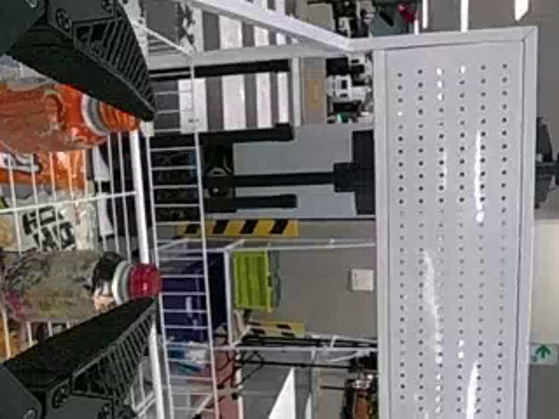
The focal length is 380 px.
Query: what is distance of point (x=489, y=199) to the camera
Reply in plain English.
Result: Somewhere near 0.46 meters.
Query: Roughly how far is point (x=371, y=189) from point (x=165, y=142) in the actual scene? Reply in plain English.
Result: Estimated: 1.03 meters.
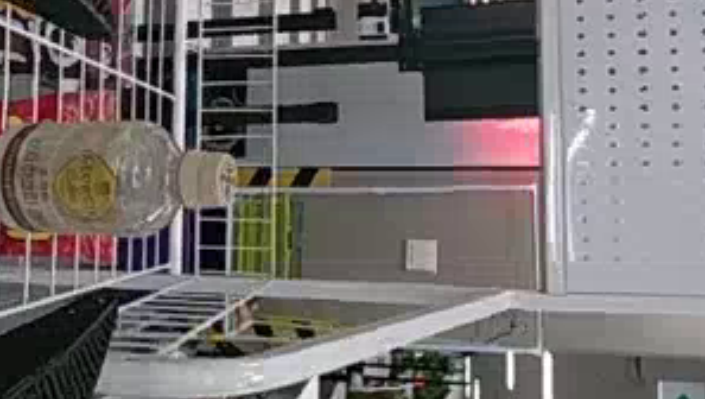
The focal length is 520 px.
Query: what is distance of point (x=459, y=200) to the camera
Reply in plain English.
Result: Somewhere near 2.07 meters.
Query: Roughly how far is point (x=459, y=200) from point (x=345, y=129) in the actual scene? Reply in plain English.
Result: Estimated: 0.54 meters.
